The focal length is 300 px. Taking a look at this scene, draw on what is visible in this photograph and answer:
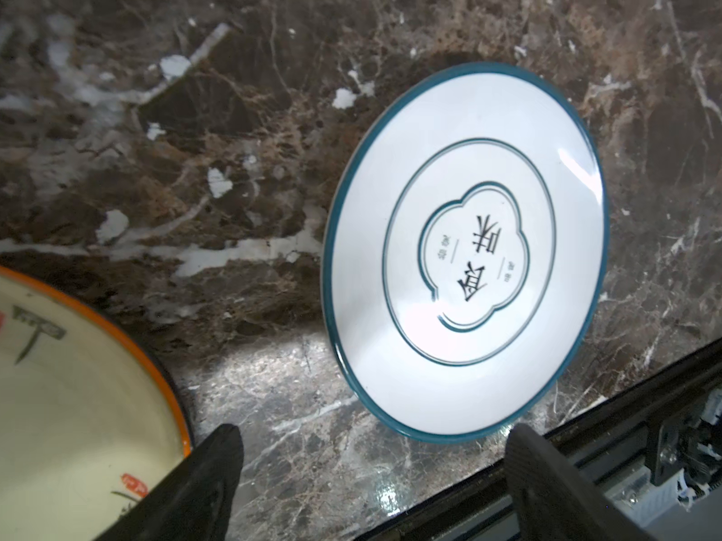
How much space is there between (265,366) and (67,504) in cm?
7.6

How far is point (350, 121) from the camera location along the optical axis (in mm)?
137

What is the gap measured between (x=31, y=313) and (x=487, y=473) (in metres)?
0.252

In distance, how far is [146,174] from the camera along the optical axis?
4.50 inches

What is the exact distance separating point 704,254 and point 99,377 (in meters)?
0.429

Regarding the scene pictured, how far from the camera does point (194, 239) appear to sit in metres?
0.123

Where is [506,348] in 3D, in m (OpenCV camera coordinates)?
(0.090, 0.045, 0.183)

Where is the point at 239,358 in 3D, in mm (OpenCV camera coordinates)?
(-53, 37, 136)

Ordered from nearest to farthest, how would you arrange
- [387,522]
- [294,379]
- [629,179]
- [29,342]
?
[29,342] → [294,379] → [387,522] → [629,179]

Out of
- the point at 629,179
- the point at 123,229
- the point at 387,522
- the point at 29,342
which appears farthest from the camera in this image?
the point at 629,179

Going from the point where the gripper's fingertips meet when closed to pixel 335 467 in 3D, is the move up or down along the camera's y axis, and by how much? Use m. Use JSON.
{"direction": "down", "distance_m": 0.048}

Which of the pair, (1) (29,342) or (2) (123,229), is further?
(2) (123,229)

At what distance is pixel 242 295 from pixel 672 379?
0.389m

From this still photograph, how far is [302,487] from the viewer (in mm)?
158

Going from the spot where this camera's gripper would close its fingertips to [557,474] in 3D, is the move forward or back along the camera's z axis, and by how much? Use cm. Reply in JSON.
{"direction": "back", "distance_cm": 2.4}

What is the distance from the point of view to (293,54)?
12.4cm

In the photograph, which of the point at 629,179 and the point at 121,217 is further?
the point at 629,179

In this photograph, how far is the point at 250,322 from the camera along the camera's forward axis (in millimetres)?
136

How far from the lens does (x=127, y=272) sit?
0.384ft

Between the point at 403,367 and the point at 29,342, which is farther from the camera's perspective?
the point at 403,367

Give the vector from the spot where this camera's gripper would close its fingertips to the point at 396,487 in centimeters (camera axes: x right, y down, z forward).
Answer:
(1.9, 7.0, 8.7)

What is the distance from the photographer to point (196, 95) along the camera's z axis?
0.379ft

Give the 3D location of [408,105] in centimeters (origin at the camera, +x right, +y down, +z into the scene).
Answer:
(2.0, -6.5, 12.7)

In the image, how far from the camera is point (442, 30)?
14.5 cm

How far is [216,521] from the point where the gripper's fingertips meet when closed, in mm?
44

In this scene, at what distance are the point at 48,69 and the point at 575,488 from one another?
18.5 centimetres

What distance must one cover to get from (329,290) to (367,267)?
0.078 feet
